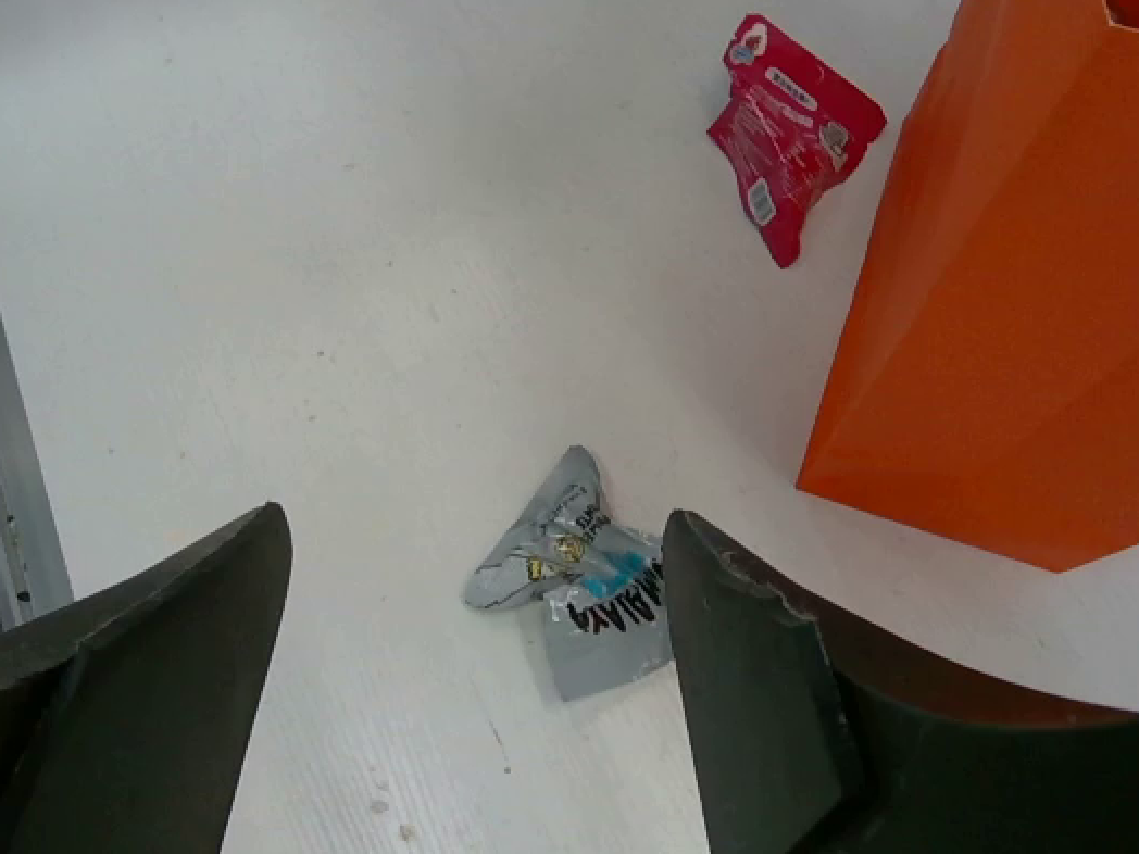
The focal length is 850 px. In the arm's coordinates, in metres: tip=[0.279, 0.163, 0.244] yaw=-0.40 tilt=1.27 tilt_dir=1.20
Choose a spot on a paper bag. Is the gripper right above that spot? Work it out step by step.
Paper bag: at (1016, 403)
Where the gripper would land: (544, 675)
Error right in the image ≈ 0.143 m
Error up in the image ≈ 0.058 m
Image right, in the arm's axes = (cos(yaw), sin(yaw)) = (cos(-0.40), sin(-0.40)) = (0.921, -0.389)
Image up, in the arm's axes = (-sin(yaw), cos(yaw)) = (0.389, 0.921)
Move = error right × image right + error up × image up = 0.143 × (0.921, -0.389) + 0.058 × (0.389, 0.921) = (0.154, -0.002) m
Goal = tip + move = (0.279, 0.163) + (0.154, -0.002) = (0.433, 0.161) m
Length of the move = √(0.154² + (-0.002)²) = 0.154 m
Lined up (within 0.02 m)? 0.154 ≥ 0.02, so no
